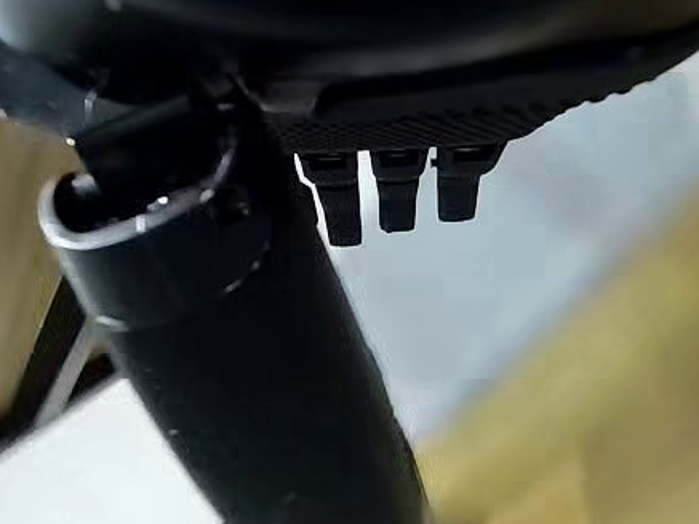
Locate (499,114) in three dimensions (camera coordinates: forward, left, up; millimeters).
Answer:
(66, -20, 20)

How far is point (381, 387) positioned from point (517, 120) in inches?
1.82

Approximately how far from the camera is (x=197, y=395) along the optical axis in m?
0.065

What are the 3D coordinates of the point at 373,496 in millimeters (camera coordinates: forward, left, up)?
(82, -4, -40)

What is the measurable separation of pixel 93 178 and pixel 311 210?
2.8 centimetres

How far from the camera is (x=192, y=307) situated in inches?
2.33

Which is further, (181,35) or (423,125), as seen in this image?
(423,125)

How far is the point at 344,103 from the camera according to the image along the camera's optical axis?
59mm

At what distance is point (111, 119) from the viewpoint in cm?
5.6

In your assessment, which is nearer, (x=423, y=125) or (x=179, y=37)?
(x=179, y=37)

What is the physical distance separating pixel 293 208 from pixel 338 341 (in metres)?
0.021

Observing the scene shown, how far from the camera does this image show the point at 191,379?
6.4 centimetres

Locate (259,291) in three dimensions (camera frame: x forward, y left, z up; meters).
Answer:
(0.061, 0.012, -0.004)

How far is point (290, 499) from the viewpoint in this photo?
0.077 metres

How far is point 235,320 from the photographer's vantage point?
6.1cm

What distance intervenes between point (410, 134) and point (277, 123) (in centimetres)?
2.1

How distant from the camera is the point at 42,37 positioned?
2.06 inches

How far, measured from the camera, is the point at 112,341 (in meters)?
0.063
